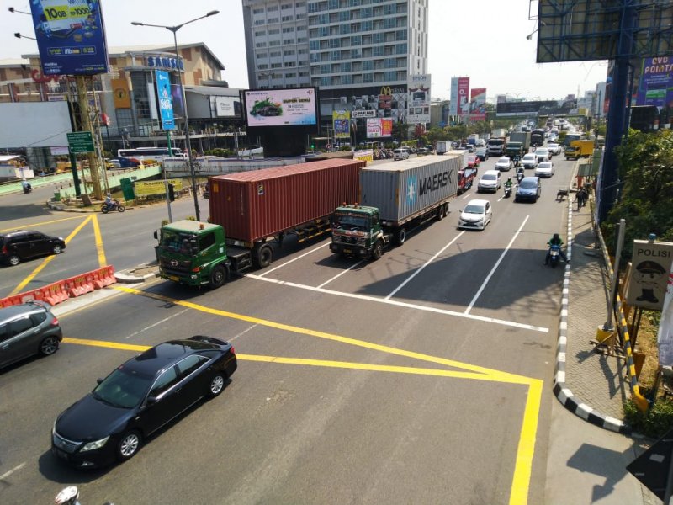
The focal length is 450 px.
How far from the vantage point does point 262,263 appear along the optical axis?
66.1 ft

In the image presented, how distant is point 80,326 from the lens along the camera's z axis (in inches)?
579

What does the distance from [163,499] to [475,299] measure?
12.1 m

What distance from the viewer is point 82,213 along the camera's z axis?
3572 centimetres

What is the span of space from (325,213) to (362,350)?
13.0 m

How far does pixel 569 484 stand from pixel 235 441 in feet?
20.1

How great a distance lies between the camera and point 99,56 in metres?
35.2

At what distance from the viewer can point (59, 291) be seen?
55.6 feet

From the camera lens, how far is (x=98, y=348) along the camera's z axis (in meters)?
13.0

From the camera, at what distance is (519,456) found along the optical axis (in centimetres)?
834

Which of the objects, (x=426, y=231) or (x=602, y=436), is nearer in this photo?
(x=602, y=436)

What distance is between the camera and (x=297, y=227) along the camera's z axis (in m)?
22.5

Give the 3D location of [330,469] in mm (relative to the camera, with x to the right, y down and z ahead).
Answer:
(-114, 3923, 8062)

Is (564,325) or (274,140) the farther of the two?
(274,140)

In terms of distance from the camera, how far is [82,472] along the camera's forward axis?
8188 millimetres

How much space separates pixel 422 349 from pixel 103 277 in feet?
45.1

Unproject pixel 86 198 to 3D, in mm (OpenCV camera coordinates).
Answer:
(-21096, -4574, 37531)

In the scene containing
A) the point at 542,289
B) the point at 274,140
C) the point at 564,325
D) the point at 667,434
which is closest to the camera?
the point at 667,434

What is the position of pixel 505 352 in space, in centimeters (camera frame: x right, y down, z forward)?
(467, 276, 1234)

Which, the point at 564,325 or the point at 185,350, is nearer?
the point at 185,350

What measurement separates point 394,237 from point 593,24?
13.7 meters

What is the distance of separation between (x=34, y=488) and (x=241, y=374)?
4710mm

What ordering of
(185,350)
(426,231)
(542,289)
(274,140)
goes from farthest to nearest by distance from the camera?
(274,140) > (426,231) > (542,289) > (185,350)
